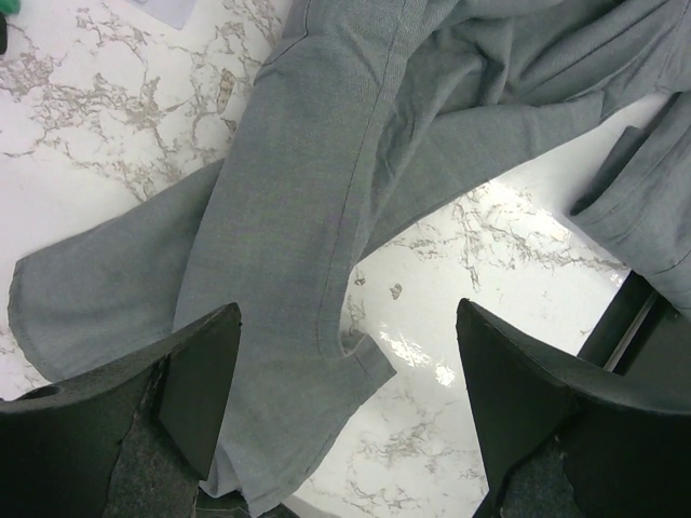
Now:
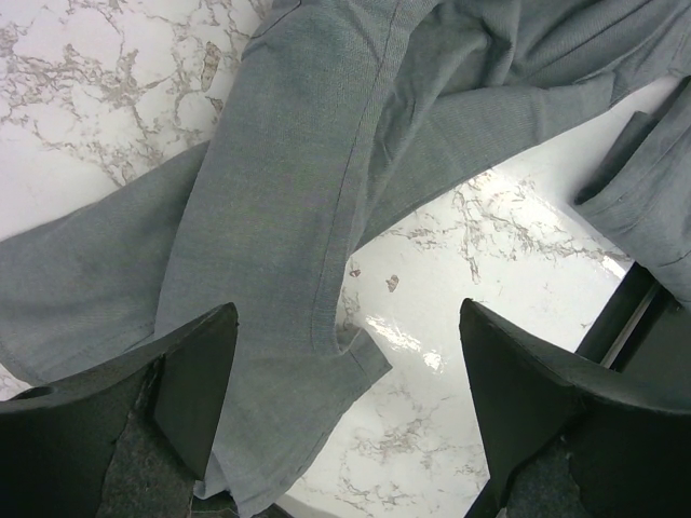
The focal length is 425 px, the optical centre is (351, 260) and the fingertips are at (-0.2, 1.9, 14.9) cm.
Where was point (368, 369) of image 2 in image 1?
[374, 373]
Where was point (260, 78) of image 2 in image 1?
[271, 101]
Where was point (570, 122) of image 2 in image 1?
[562, 137]
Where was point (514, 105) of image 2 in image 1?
[508, 122]
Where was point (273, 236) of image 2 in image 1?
[282, 246]
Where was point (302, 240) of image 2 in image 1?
[310, 249]
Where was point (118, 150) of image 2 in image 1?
[140, 168]
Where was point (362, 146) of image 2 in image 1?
[365, 162]
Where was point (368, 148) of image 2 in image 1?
[371, 164]
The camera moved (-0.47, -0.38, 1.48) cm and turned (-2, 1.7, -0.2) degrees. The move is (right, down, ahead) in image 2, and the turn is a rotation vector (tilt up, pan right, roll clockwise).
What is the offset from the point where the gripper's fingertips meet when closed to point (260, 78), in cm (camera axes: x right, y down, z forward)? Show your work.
Same point in image 1: (271, 101)
Lens distortion: small
Without the rotation = (271, 101) rotated by (2, -1.7, 0.2) degrees = (257, 83)
Shift in y = 83 - 78 = 5 px, too small to triangulate
Estimated depth ≈ 20.4 cm
Right of the camera = (x - centre x) × depth / focal length = (260 - 351) × 20.4 / 425 = -4.4 cm
Down from the camera = (y - centre y) × depth / focal length = (78 - 260) × 20.4 / 425 = -8.7 cm
Offset = (right, down, depth) - fingertips = (-4.4, -8.7, 20.4) - (-0.2, 1.9, 14.9) = (-4.2, -10.6, 5.5) cm
Would closing now pinch that exact spot? no
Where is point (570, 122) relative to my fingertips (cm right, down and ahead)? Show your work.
Same point in image 1: (562, 137)
Lens distortion: small
Without the rotation = (562, 137) rotated by (2, -1.7, 0.2) degrees = (549, 123)
Shift in x = 549 - 570 = -21 px
Pixels from centre = 549 - 351 = 198 px
Depth = (focal length × move right - pixels from centre × move ahead) / shift = (425 × (-0.47) - 198 × 1.48) / (-21) = (-199.75 - 293.04) / (-21) = -492.79 / (-21) = 23.5 cm
Right of the camera ≈ 12.3 cm
Down from the camera ≈ -7.7 cm
Offset = (right, down, depth) - fingertips = (12.3, -7.7, 23.5) - (-0.2, 1.9, 14.9) = (12.5, -9.6, 8.6) cm
Would closing now pinch that exact spot? no
